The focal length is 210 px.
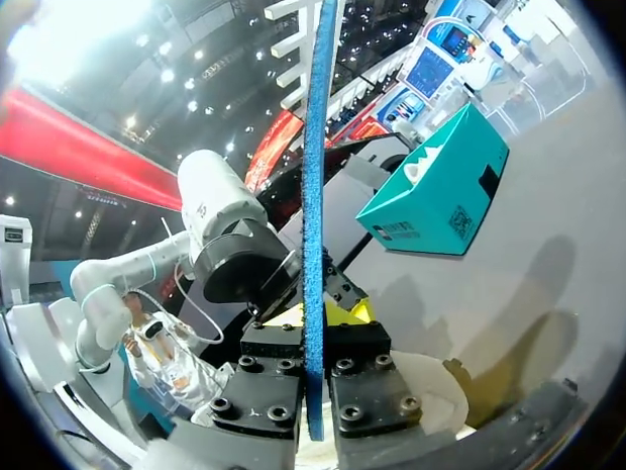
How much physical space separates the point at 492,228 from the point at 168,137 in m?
6.638

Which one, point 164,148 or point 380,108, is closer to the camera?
point 164,148

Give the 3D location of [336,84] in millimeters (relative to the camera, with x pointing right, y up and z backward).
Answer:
(875, 5604, -6540)

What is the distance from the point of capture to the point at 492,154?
0.290 metres

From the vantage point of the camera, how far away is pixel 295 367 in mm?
67

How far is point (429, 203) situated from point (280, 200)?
8.346 feet

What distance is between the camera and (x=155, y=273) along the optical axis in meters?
0.478

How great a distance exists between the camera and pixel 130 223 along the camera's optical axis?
4.893 m

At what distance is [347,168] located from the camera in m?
0.825

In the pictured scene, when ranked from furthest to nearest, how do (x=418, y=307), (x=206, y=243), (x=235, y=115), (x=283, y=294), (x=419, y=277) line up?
(x=235, y=115) → (x=419, y=277) → (x=418, y=307) → (x=206, y=243) → (x=283, y=294)

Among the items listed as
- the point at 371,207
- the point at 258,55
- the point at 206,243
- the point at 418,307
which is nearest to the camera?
the point at 206,243

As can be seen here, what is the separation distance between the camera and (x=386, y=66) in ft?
19.974

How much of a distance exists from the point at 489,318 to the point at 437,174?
22.2 cm

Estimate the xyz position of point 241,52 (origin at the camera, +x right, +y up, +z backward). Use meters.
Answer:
(-1.992, 4.983, -4.030)

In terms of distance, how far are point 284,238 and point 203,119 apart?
4953mm

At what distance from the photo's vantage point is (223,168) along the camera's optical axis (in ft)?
0.957

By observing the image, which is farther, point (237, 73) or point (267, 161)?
point (267, 161)

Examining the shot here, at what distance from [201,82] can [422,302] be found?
20.929 ft

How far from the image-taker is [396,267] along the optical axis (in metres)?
0.490

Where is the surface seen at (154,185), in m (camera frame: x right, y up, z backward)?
(-4.449, 1.333, -4.705)

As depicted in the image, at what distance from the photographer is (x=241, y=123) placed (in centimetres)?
603.5

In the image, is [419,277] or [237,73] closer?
[419,277]

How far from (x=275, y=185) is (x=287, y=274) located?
256.4 cm
